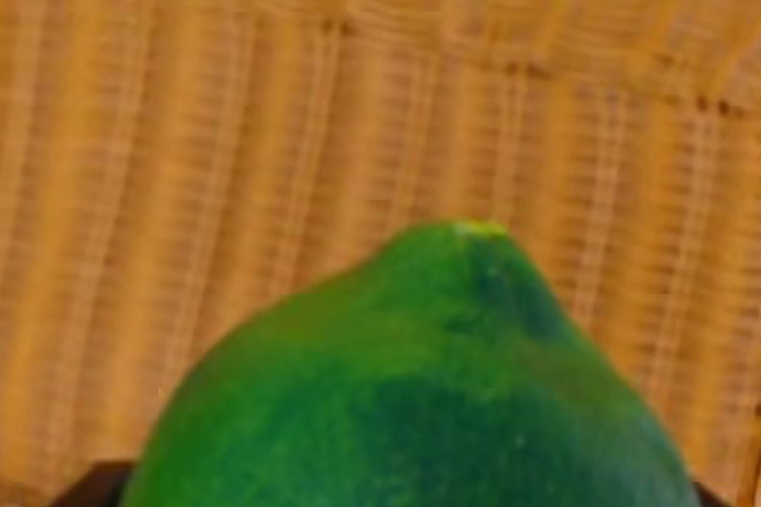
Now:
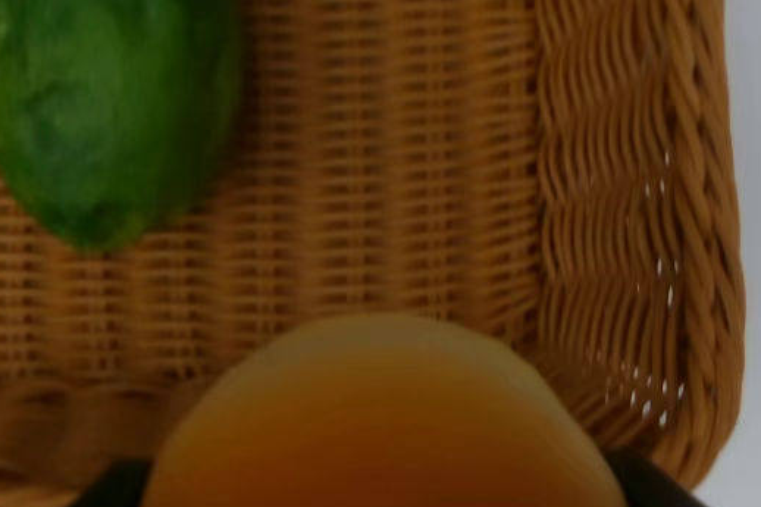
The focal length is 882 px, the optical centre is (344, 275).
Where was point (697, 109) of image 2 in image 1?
out of view
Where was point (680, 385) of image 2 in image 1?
out of view
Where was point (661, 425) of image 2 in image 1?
out of view
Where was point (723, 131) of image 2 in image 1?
out of view
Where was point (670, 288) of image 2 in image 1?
out of view
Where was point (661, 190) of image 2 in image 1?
out of view
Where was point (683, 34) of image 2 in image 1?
out of view
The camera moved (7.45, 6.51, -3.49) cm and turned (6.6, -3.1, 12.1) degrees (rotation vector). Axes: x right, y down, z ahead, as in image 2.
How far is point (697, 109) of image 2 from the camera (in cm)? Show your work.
In image 1: out of view, so can't triangulate
Depth ~ 21.9 cm
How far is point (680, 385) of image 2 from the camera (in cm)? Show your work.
In image 1: out of view, so can't triangulate
Depth ~ 21.4 cm
